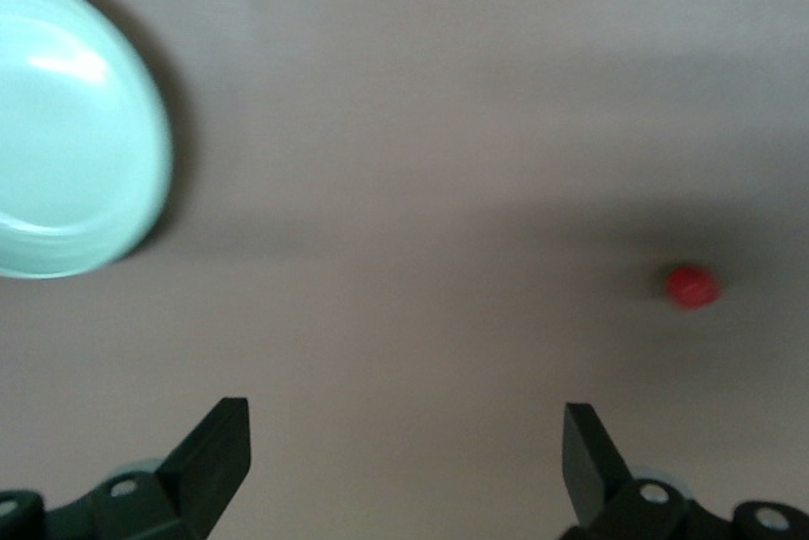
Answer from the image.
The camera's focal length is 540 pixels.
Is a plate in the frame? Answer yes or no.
Yes

